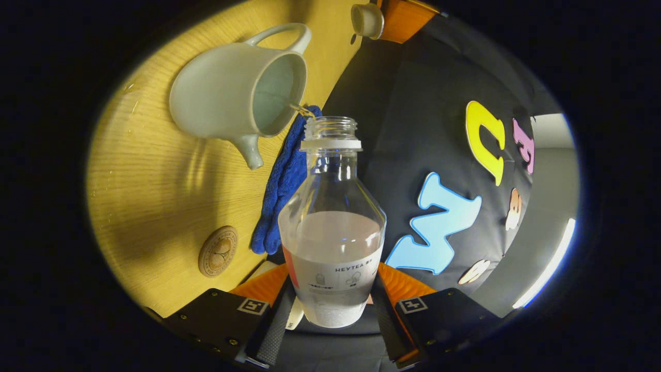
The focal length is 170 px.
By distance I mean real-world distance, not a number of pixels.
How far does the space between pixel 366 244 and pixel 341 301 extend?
5.1cm

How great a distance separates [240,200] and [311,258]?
0.213 meters

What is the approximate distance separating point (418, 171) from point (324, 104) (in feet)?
1.151

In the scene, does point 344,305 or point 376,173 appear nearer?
point 344,305

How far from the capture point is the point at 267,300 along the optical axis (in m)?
0.067

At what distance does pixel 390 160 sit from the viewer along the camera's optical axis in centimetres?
41.5

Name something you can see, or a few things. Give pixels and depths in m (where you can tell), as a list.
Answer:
- tilted water bottle [333, 227]
- blue towel [281, 186]: 0.301 m
- white teapot [235, 93]
- round coaster [218, 251]
- wooden table [150, 201]

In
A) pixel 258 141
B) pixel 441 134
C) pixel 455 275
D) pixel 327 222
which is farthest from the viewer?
pixel 455 275

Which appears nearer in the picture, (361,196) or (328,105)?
(361,196)

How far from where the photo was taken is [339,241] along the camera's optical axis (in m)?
0.067

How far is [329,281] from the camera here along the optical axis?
0.070 metres

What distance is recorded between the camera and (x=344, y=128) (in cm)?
7.2

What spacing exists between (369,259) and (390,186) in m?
0.381

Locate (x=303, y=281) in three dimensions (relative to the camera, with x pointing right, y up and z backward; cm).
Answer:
(-1.5, -5.6, -7.6)

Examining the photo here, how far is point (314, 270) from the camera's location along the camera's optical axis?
6.9 centimetres

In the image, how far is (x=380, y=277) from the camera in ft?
0.318

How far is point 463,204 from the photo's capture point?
0.422m

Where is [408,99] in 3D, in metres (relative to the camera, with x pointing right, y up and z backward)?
(0.239, 0.317, -0.390)
